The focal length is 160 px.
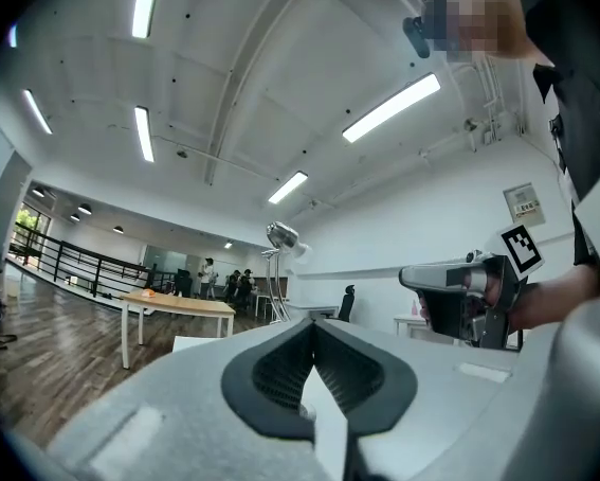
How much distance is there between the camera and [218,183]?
11.996 ft

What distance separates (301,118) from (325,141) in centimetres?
54.7

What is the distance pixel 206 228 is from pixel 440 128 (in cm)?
476.1

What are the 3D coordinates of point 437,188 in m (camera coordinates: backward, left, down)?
(-1.832, -2.040, -0.789)

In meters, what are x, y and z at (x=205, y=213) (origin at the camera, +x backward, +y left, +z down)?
(-3.468, 2.230, -0.633)

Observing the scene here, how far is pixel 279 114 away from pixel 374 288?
10.486 ft

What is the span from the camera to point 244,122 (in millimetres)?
2119

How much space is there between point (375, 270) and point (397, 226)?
0.861 m

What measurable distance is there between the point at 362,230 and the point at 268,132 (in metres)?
2.424

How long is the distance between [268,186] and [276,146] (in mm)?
1205

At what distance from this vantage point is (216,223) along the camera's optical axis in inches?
141.12

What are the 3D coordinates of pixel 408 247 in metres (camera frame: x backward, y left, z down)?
(-2.113, -1.653, 0.107)

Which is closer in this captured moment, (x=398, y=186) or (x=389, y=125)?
(x=389, y=125)

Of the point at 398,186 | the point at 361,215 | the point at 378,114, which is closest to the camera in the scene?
the point at 378,114

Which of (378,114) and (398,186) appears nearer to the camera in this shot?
(378,114)

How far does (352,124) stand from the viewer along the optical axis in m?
1.483

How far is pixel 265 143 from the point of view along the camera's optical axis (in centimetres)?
253.9

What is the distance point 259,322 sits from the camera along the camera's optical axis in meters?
3.988

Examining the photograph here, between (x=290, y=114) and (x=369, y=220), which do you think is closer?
(x=290, y=114)

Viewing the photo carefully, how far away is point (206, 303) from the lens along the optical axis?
5.976 feet

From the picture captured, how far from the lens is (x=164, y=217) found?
2.913 m

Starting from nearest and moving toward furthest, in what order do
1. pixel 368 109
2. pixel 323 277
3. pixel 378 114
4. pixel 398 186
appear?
pixel 378 114, pixel 368 109, pixel 398 186, pixel 323 277

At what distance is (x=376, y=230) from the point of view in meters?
2.663
